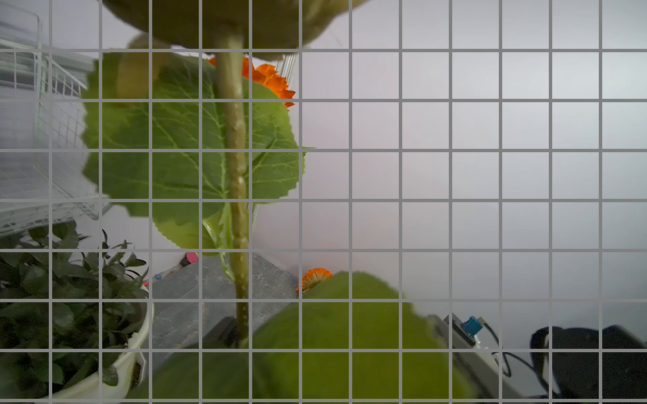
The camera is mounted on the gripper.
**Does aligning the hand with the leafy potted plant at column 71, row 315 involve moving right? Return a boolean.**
False

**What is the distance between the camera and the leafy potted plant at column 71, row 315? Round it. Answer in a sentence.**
The distance between the camera and the leafy potted plant at column 71, row 315 comes out to 0.21m.

